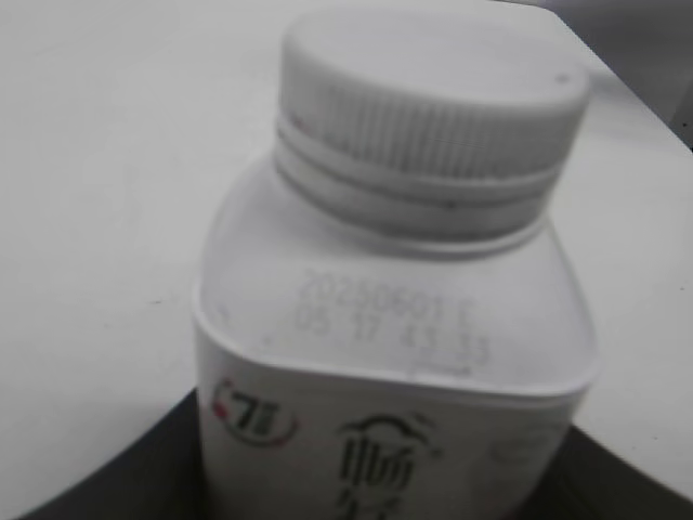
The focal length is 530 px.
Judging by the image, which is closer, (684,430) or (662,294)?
(684,430)

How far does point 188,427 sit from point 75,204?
0.17m

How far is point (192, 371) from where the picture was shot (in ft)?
0.53

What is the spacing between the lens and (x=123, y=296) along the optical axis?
0.604 feet

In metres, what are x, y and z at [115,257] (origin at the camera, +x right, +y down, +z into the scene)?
(-0.086, 0.006, 0.199)

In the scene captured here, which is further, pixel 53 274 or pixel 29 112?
pixel 29 112

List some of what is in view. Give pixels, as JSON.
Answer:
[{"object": "bottle", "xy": [390, 325]}]

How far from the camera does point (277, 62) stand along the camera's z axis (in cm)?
37.1

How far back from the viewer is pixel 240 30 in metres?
0.42

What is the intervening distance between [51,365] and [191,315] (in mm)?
42

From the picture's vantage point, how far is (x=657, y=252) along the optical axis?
0.23 m

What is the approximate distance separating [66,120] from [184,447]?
247 millimetres

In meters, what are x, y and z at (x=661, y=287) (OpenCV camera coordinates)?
(0.127, 0.018, 0.217)

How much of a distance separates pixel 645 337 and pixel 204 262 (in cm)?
16.3

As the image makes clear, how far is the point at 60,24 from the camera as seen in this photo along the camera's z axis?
0.39m

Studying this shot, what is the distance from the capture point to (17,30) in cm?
37.0

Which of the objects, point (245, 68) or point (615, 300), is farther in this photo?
point (245, 68)

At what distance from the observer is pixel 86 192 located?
0.753 ft
